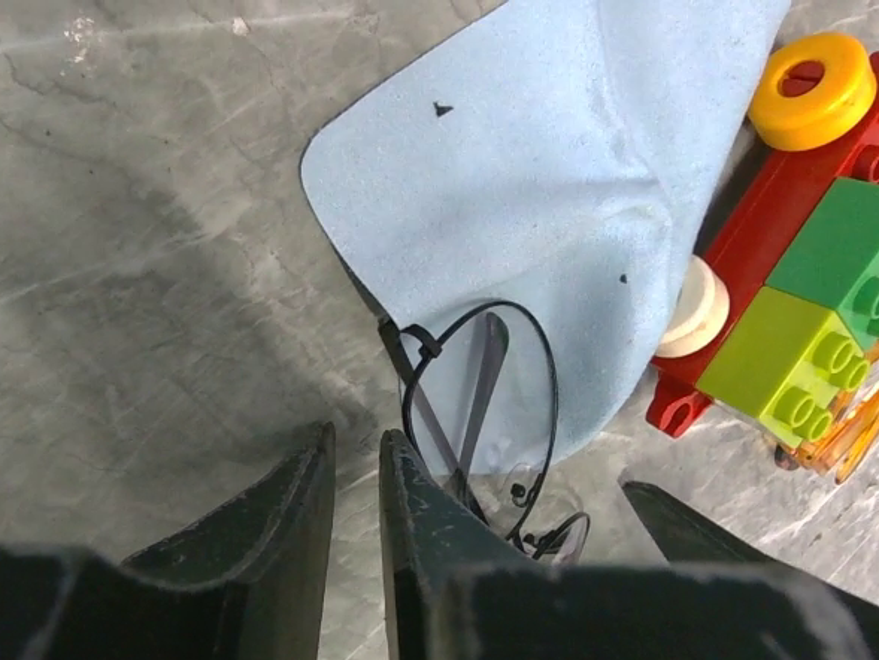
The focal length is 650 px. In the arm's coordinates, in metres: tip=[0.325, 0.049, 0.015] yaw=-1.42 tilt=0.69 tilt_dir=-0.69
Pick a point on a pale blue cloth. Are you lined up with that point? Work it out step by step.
Pale blue cloth: pixel (526, 197)
Where the gripper would land if lowered straight down: (343, 427)
Gap right in the image ~ 0.039 m
Gap up in the image ~ 0.053 m
Image right, in the arm's axes = (cos(yaw), sin(yaw)) = (cos(-1.42), sin(-1.42)) = (0.150, -0.989)
Image up, in the arm's axes = (-sin(yaw), cos(yaw)) = (0.989, 0.150)
Move = gap right * image right + gap up * image up = 0.039 * (0.150, -0.989) + 0.053 * (0.989, 0.150) = (0.058, -0.031) m
Goal = tip + move = (0.325, 0.049) + (0.058, -0.031) = (0.383, 0.018) m
Length of the move = sqrt(0.058**2 + (-0.031)**2) = 0.066 m
Lined up (within 0.02 m)? 0.066 >= 0.02, so no
